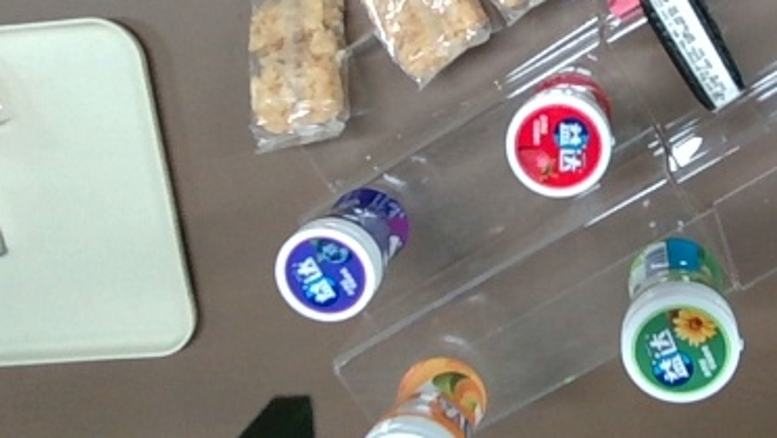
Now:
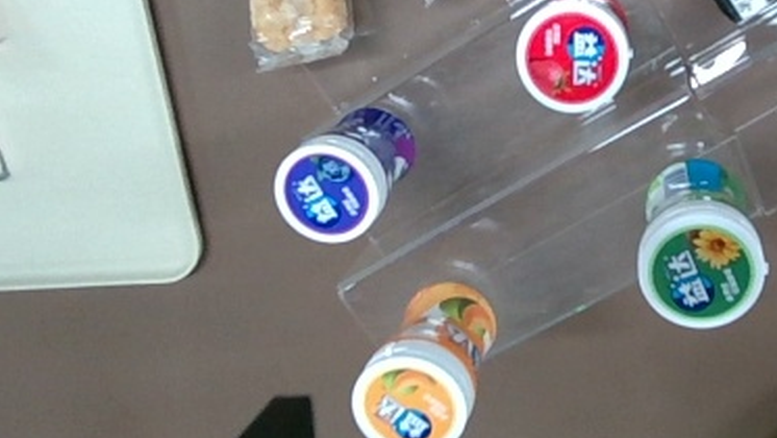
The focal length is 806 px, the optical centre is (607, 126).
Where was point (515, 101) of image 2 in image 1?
[504, 181]
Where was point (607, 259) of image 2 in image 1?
[592, 332]
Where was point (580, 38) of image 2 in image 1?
[565, 128]
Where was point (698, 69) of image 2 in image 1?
[677, 152]
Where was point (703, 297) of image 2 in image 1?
[682, 372]
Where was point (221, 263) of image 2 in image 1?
[215, 336]
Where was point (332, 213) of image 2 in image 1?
[330, 293]
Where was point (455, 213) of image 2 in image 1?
[444, 285]
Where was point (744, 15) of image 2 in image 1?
[718, 104]
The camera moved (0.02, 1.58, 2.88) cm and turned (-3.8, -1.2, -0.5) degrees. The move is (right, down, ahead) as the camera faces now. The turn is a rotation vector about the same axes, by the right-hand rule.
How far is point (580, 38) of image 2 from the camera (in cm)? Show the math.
Same point in image 1: (565, 128)
Lens distortion: small
Corrected for the turn = (565, 128) rotated by (3.8, 1.2, 0.5) degrees = (582, 74)
Shift in y = 74 - 38 = 36 px
Pixels from centre = 74 - 126 = -52 px
Depth = (focal length · move down - pixels from centre · move ahead) / shift = (806 · 1.58 - (-52) · 2.88) / 36 = (1273.48 - (-149.76)) / 36 = 1423.24 / 36 = 39.5 cm
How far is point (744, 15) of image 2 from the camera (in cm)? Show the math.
Same point in image 1: (718, 104)
Lens distortion: small
Corrected for the turn = (718, 104) rotated by (3.8, 1.2, 0.5) degrees = (736, 51)
Shift in y = 51 - 15 = 36 px
Pixels from centre = 51 - 126 = -75 px
Depth = (focal length · move down - pixels from centre · move ahead) / shift = (806 · 1.58 - (-75) · 2.88) / 36 = (1273.48 - (-216)) / 36 = 1489.48 / 36 = 41.4 cm
